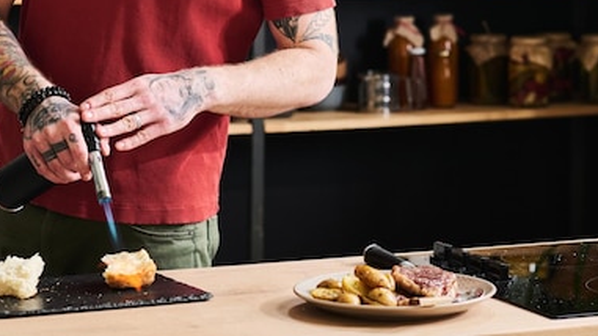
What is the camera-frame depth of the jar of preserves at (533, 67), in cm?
473.4
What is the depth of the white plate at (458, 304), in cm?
210.2
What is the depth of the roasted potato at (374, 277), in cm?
216.0
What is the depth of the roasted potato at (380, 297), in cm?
211.1
